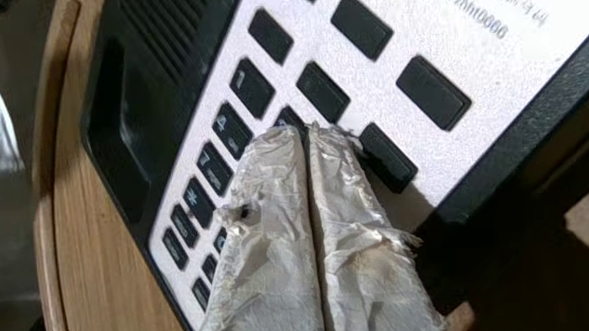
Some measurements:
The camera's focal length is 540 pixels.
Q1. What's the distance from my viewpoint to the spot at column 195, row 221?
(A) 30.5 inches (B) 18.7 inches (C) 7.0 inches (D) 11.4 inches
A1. (C)

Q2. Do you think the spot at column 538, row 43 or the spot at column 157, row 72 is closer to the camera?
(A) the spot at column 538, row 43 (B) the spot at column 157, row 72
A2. (A)

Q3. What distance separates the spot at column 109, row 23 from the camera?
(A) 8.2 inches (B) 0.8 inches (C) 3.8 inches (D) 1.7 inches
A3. (A)

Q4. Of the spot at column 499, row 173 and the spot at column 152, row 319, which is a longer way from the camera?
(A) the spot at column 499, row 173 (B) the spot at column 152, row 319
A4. (B)

